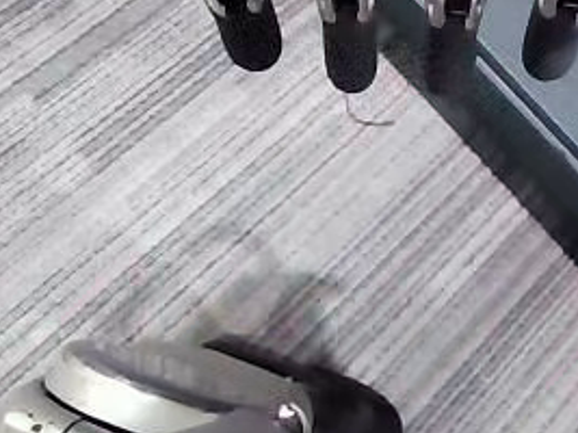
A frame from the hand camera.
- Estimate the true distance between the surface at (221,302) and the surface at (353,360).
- Approximately 12.2 cm.
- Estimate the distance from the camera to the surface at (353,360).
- Approximately 56.4 cm.
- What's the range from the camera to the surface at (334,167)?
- Approximately 59.4 cm.
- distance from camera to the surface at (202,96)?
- Approximately 60.4 cm.
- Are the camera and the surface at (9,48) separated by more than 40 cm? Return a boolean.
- True
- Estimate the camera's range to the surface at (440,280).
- Approximately 57.7 cm.
